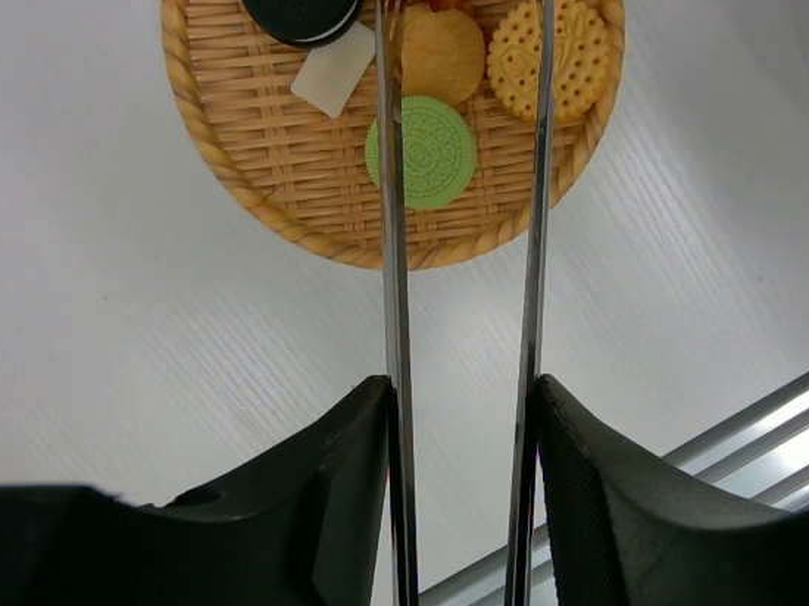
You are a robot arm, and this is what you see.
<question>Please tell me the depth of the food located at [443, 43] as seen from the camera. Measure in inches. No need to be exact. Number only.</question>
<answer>9</answer>
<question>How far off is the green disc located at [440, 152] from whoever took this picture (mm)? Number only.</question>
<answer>230</answer>
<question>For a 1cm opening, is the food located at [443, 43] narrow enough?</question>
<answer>No</answer>
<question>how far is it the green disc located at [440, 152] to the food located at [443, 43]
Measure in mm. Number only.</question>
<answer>42</answer>
